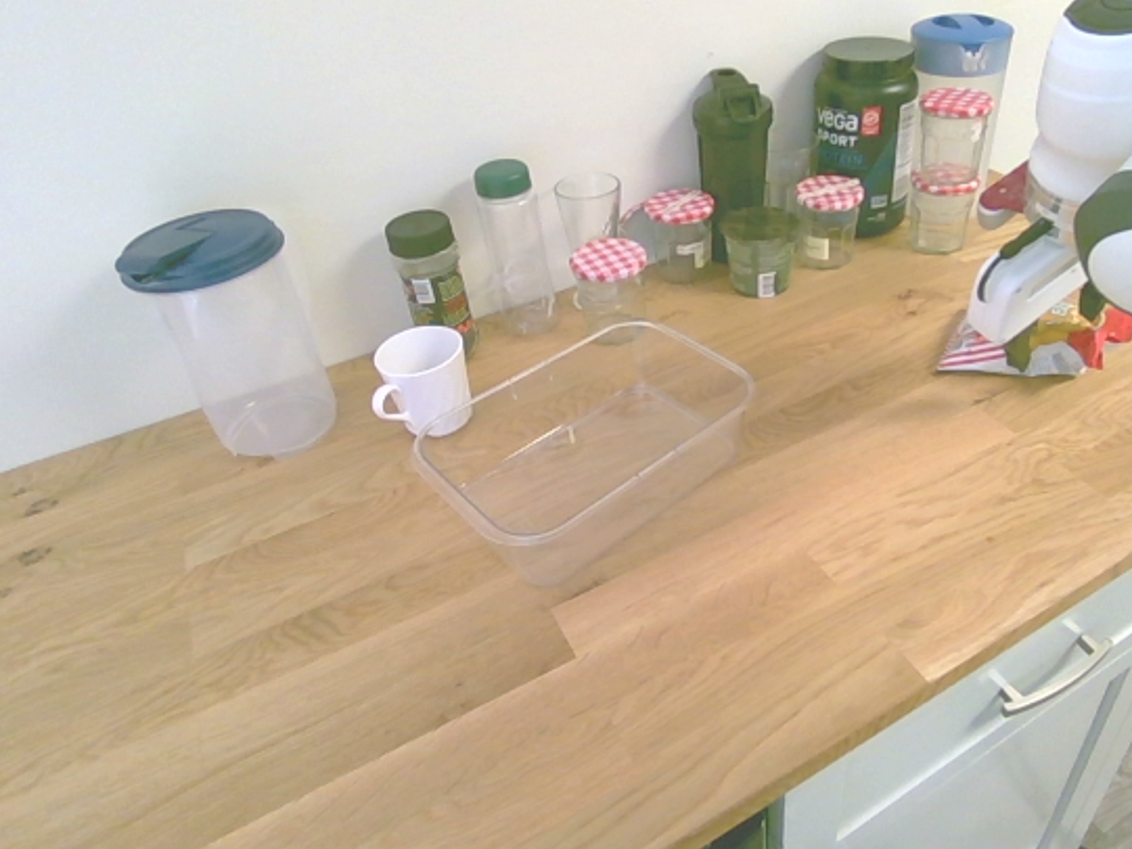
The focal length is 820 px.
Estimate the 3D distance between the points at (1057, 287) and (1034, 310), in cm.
2.4
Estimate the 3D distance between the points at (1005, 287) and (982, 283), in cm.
1.8
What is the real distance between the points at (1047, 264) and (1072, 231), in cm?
3.0
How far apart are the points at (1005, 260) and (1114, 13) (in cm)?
17.5
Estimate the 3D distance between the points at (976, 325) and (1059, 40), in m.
0.224
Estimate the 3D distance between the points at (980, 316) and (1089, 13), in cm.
23.0
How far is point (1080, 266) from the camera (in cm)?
64.1
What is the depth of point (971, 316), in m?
0.654
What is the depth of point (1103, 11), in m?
0.481
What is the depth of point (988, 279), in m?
0.605
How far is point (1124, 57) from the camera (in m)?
0.475
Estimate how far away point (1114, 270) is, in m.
0.466
